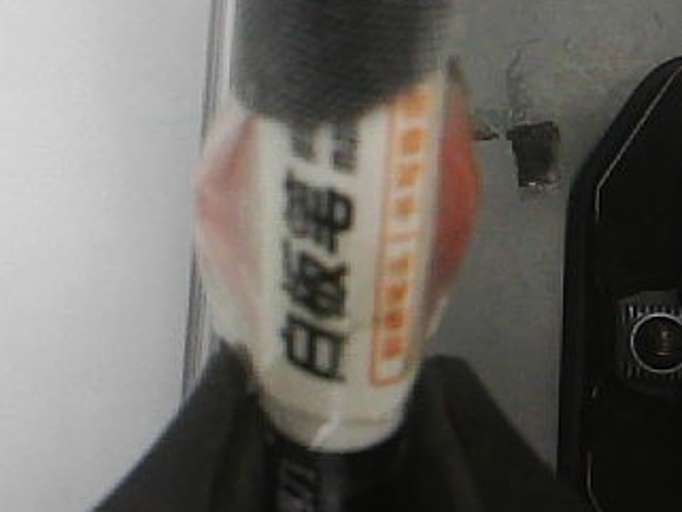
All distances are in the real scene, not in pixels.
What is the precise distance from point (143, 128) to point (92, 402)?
103mm

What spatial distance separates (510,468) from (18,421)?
288 millimetres

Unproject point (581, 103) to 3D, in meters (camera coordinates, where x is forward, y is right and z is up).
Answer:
(1.174, 0.272, 0.174)

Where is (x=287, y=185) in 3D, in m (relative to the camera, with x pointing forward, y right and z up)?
(0.092, -0.005, 0.006)

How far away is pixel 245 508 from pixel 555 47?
1151 millimetres

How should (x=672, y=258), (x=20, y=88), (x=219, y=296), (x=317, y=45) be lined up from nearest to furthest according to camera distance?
(x=317, y=45) < (x=219, y=296) < (x=20, y=88) < (x=672, y=258)

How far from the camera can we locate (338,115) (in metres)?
0.087

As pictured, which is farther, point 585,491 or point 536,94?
point 536,94

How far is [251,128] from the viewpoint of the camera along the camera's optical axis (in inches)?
3.66

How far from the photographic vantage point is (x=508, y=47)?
3.920ft

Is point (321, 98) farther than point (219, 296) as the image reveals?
No

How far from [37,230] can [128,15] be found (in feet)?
0.298

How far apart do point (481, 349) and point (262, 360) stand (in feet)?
3.006

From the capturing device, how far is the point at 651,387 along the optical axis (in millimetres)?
837

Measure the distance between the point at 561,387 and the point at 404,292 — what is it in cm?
88.0

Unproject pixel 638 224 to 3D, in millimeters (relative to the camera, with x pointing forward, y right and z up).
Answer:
(877, 250, 27)

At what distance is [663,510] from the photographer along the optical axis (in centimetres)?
84.7

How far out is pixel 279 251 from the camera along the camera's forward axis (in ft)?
0.316

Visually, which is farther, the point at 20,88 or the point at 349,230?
the point at 20,88

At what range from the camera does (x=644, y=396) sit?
851 mm

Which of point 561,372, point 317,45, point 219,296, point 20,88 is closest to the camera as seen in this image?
point 317,45

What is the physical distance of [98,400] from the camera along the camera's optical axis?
1.237ft

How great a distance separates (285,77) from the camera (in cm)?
8.7
